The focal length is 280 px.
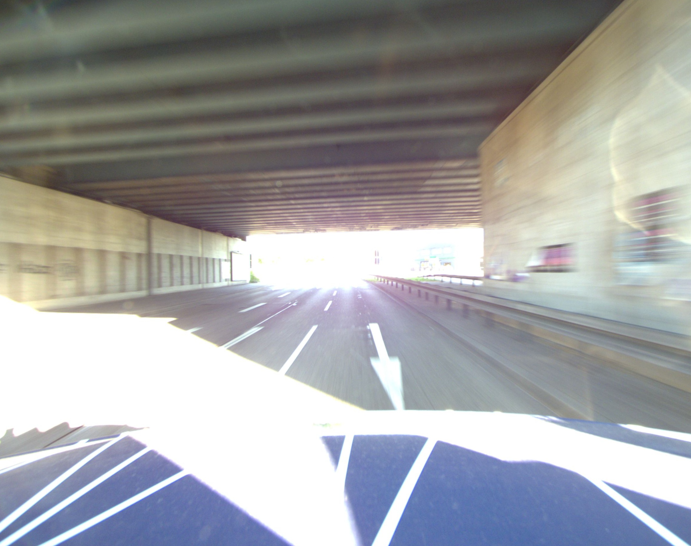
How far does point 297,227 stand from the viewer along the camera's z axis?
23.1 meters

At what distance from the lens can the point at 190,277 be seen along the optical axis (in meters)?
19.7

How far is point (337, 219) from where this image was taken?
1944 centimetres

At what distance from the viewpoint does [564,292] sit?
4.36 m

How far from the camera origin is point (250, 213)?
675 inches

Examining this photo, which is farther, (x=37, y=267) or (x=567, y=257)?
(x=37, y=267)

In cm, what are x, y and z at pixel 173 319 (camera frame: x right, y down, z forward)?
(-628, 171, 1036)

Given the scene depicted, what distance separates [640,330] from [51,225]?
1671cm

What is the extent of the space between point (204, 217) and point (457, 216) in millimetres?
16820

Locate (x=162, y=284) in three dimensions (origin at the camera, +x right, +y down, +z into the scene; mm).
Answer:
(-10848, 674, 16880)

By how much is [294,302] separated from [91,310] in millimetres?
8307

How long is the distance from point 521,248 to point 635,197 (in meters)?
2.34

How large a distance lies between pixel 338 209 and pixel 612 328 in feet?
45.9

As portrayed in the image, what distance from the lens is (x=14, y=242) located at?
9742 mm

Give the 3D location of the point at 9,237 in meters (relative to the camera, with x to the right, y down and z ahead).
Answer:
(-11.12, -1.17, 9.62)

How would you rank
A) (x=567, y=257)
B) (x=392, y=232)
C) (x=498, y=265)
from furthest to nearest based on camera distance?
(x=392, y=232)
(x=498, y=265)
(x=567, y=257)

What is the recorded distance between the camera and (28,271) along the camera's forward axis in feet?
33.3

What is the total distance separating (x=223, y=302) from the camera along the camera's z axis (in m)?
15.7

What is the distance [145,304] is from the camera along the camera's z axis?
43.8ft

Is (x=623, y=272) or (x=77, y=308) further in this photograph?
(x=77, y=308)

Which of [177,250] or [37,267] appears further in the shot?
[177,250]

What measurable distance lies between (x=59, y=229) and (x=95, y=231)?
1.51 metres

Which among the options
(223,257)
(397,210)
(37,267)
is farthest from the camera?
(223,257)
